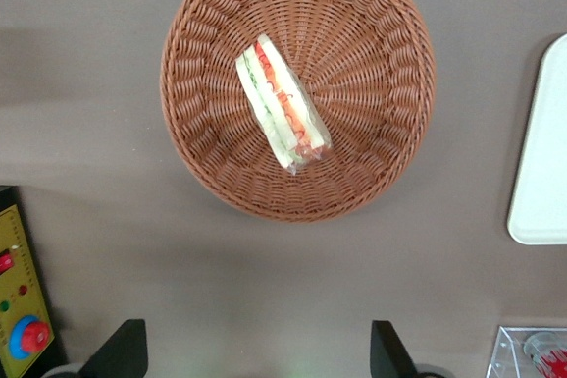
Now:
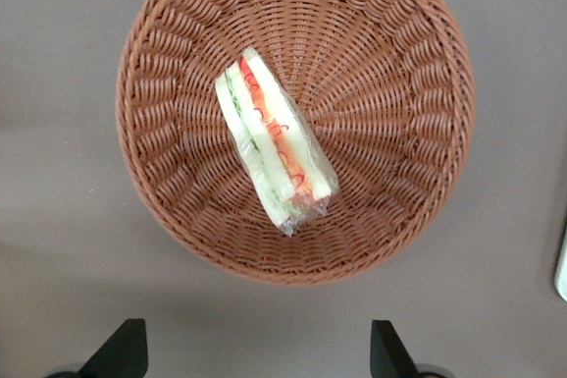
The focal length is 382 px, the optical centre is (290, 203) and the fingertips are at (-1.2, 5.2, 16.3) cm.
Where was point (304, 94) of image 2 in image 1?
[305, 71]
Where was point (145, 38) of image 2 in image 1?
[184, 27]
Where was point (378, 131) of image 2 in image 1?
[363, 100]
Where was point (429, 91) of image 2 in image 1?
[402, 69]
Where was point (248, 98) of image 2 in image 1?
[262, 74]
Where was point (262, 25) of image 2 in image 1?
[272, 16]
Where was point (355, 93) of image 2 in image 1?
[345, 70]
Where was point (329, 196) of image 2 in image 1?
[322, 146]
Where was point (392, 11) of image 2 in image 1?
[373, 5]
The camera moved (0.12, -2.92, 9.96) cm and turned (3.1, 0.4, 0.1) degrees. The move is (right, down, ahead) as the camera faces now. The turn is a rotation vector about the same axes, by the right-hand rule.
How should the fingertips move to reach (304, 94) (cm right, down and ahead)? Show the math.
Same point in image 1: (305, 71)
Lens distortion: small
Without the rotation = (305, 71) rotated by (-3.1, -0.4, -0.1) degrees = (302, 94)
Parallax in x = 302 - 304 = -2 px, too small to triangulate
Depth by eye: about 34.2 cm
Right of the camera = (x - centre x) * depth / focal length = (304 - 290) * 34.2 / 382 = 1.3 cm
Down from the camera = (y - centre y) * depth / focal length = (94 - 203) * 34.2 / 382 = -9.8 cm
From the fingertips = (right, down, depth) - fingertips = (1.3, -9.8, 34.2) - (-1.2, 5.2, 16.3) = (2.5, -15.0, 17.9) cm
Between the fingers? no
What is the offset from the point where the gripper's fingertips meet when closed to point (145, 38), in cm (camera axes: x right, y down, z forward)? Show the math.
Same point in image 1: (184, 27)
Lens distortion: small
Without the rotation = (184, 27) rotated by (-3.1, -0.4, -0.1) degrees = (183, 51)
Parallax in x = 183 - 145 = 38 px
Pixels from centre = 183 - 290 = -107 px
Depth = (focal length * move right - pixels from centre * move ahead) / parallax = (382 * 0.12 - (-107) * 9.96) / 38 = (45.84 - (-1065.72)) / 38 = 1111.56 / 38 = 29.3 cm
Right of the camera = (x - centre x) * depth / focal length = (145 - 290) * 29.3 / 382 = -11.1 cm
Down from the camera = (y - centre y) * depth / focal length = (38 - 203) * 29.3 / 382 = -12.7 cm
From the fingertips = (right, down, depth) - fingertips = (-11.1, -12.7, 29.3) - (-1.2, 5.2, 16.3) = (-9.9, -17.9, 13.0) cm
Between the fingers? no
